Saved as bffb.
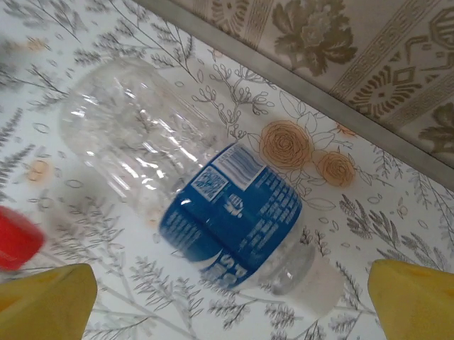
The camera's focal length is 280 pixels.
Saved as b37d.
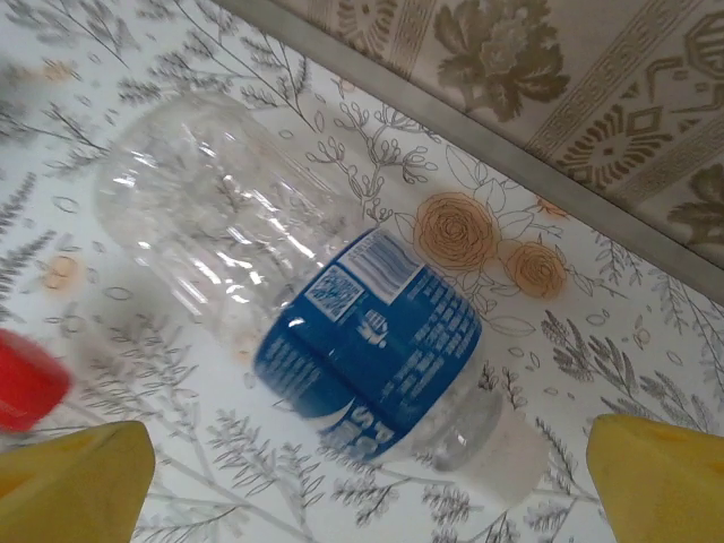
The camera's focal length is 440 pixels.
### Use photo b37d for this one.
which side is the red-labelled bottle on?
left

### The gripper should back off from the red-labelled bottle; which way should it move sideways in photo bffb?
right

